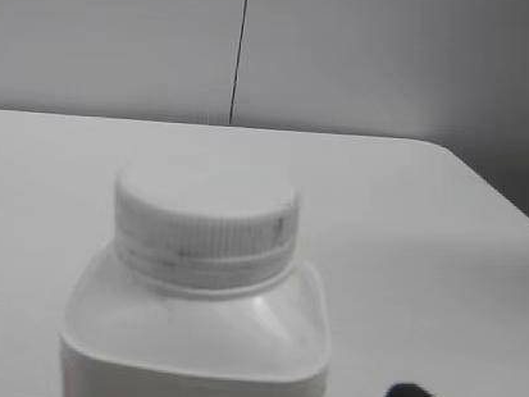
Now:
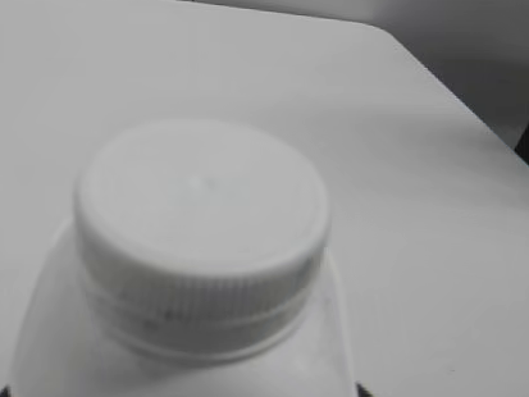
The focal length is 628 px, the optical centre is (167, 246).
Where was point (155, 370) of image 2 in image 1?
moved
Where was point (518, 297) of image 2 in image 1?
out of view
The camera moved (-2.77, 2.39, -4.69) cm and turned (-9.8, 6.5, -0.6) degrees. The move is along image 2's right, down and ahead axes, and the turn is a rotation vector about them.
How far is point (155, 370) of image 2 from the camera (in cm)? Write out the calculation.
Match in image 1: it moved, so can't triangulate
Estimated depth ≈ 9.2 cm
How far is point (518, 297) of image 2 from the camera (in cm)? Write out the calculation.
Match in image 1: out of view, so can't triangulate
Estimated depth ≈ 28.3 cm
